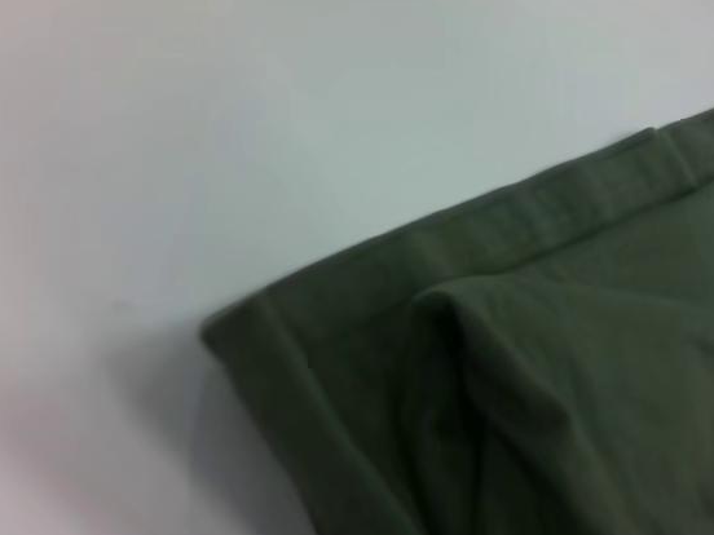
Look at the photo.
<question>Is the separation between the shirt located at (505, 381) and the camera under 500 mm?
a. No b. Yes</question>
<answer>b. Yes</answer>
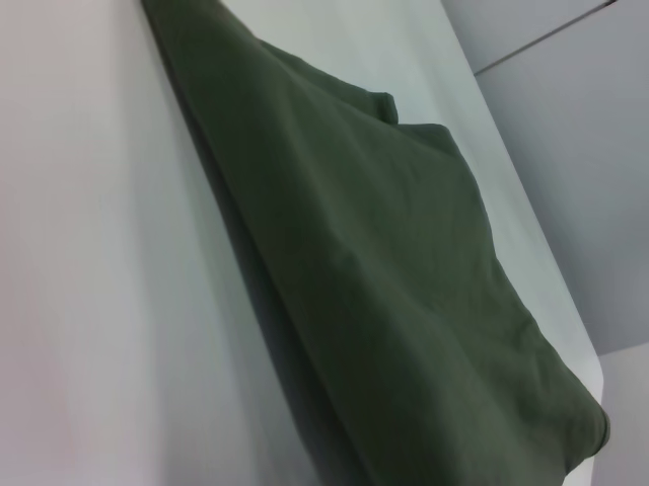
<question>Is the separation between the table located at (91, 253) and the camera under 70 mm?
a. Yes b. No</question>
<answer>b. No</answer>
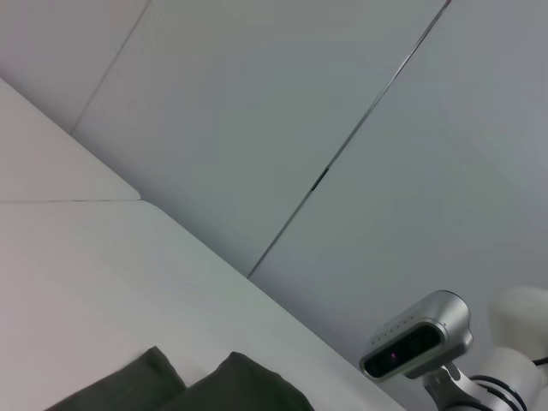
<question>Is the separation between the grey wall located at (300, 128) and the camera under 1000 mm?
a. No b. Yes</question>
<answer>b. Yes</answer>
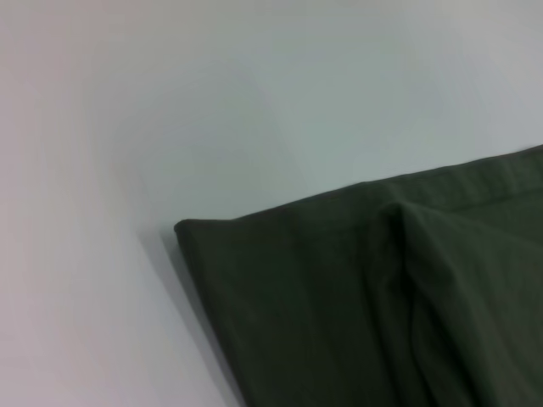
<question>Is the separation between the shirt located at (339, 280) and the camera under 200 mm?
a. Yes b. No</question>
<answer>b. No</answer>
